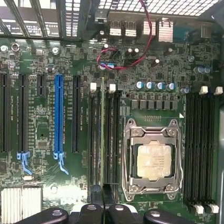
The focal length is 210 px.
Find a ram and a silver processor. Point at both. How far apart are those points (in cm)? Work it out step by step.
Ram: at (103, 133), depth ≈ 24.5 cm
Silver processor: at (154, 162), depth ≈ 25.6 cm
Offset in the image plane ≈ 7.3 cm
Depth offset = 25.6 - 24.5 = 1.1 cm
Total distance = sqrt(offset in the image plane^2 + depth offset^2) = sqrt(7.3^2 + 1.1^2) = 7.4 cm
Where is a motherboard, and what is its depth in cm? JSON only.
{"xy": [42, 133], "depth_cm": 24.7}
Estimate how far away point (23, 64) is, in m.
0.243
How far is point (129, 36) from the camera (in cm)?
24.3
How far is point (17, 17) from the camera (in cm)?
19.5
